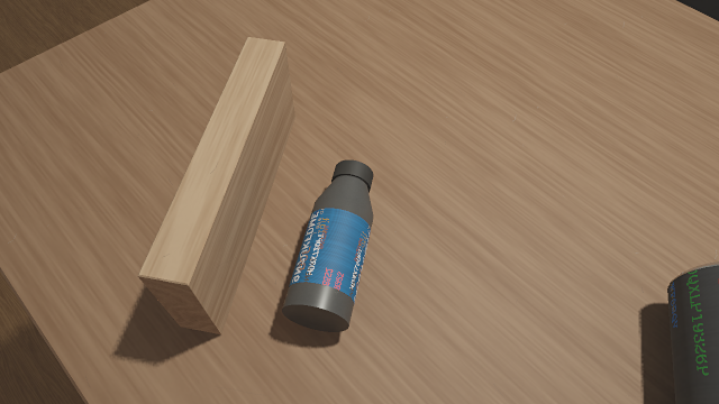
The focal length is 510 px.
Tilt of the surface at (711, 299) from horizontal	52 degrees
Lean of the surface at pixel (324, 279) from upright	84 degrees
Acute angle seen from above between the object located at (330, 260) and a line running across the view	78 degrees
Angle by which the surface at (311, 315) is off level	90 degrees
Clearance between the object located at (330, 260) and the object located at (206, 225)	4.0 cm
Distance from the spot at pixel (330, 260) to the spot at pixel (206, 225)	8.1 cm
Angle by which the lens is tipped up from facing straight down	33 degrees
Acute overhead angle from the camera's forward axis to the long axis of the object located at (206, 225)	9 degrees
